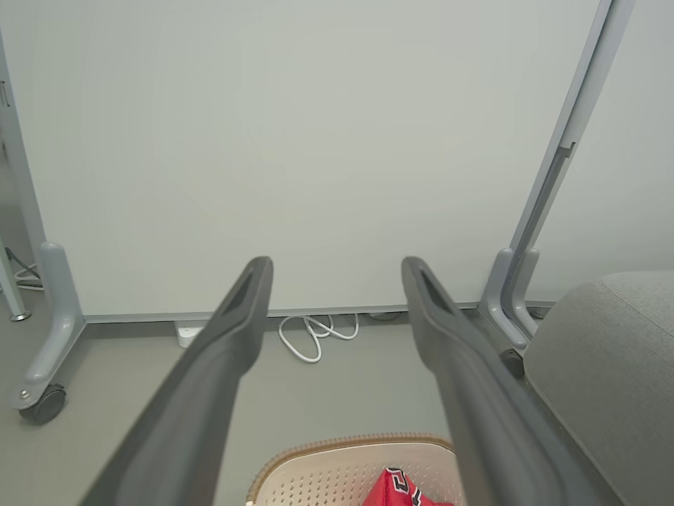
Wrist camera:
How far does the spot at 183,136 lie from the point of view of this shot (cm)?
roughly 57.1 centimetres
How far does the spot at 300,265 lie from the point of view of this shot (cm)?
roughly 73.8 centimetres
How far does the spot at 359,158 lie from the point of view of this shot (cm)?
roughly 64.3 centimetres
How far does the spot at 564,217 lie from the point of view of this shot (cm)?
roughly 80.5 centimetres
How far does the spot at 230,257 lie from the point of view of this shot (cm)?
roughly 69.9 centimetres
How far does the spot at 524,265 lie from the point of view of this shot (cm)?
roughly 85.1 centimetres
